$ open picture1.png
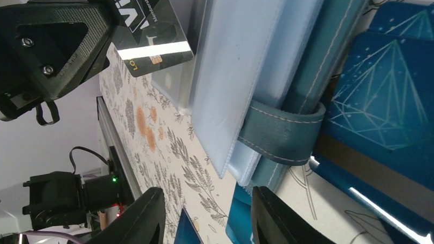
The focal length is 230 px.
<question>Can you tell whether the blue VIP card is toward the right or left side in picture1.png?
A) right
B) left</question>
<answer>A</answer>
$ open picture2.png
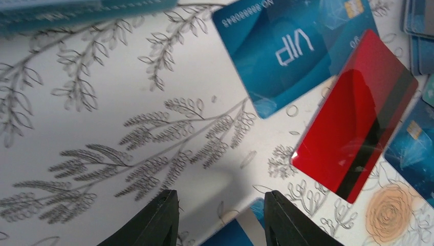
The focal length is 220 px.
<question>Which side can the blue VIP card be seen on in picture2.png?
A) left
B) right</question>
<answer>B</answer>
